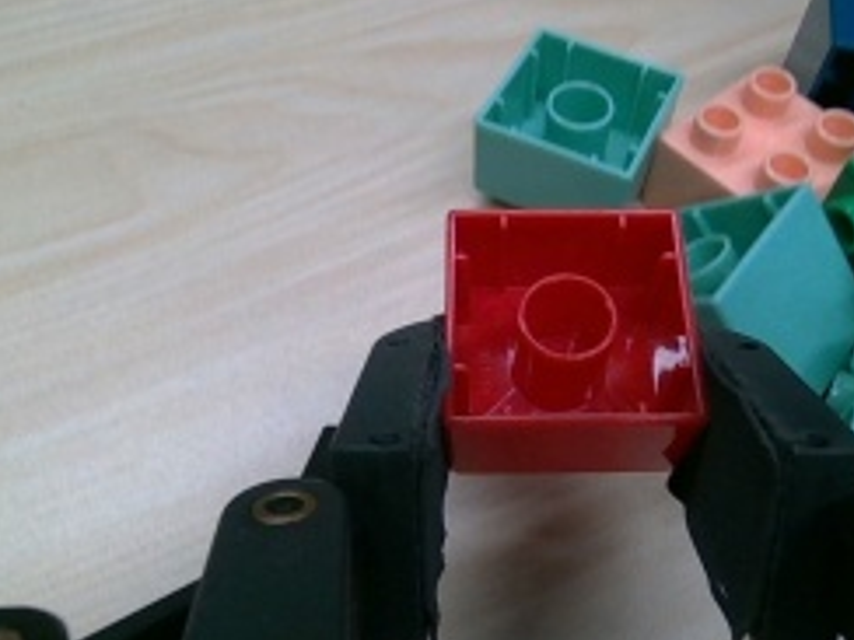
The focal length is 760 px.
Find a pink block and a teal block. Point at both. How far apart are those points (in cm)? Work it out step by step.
Pink block: pixel (761, 141), depth ≈ 14.7 cm
Teal block: pixel (568, 124), depth ≈ 14.6 cm
Difference in the image plane ≈ 3.8 cm
Depth difference = 14.7 − 14.6 = 0.1 cm
Straight-line distance = √(difference in the image plane² + depth difference²) = √(3.8² + 0.1²) = 3.8 cm
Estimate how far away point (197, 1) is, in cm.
19.5
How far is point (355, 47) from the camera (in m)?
0.19
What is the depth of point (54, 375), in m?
0.14
